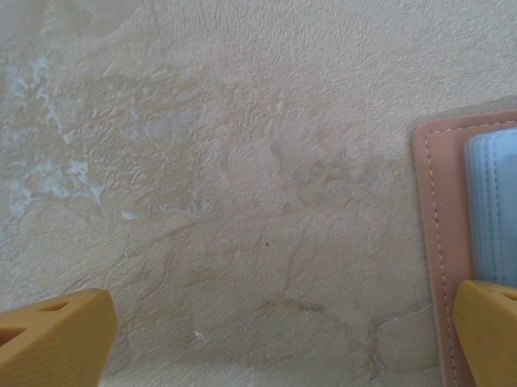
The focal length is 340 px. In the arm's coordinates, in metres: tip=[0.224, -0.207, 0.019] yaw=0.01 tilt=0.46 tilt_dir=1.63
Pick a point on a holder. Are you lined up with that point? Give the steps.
Holder: pixel (443, 230)
Where the gripper would land: (280, 292)
Offset right in the image ≈ 0.046 m
Offset up in the image ≈ 0.019 m
Image right, in the arm's axes = (cos(yaw), sin(yaw)) = (cos(0.01), sin(0.01)) = (1.000, 0.010)
Image up, in the arm's axes = (-sin(yaw), cos(yaw)) = (-0.010, 1.000)
Move = offset right × image right + offset up × image up = 0.046 × (1.000, 0.010) + 0.019 × (-0.010, 1.000) = (0.046, 0.019) m
Goal = tip + move = (0.224, -0.207) + (0.046, 0.019) = (0.270, -0.188) m
Distance to move = √(0.046² + 0.019²) = 0.050 m
Lined up (within 0.02 m)? 0.050 ≥ 0.02, so no
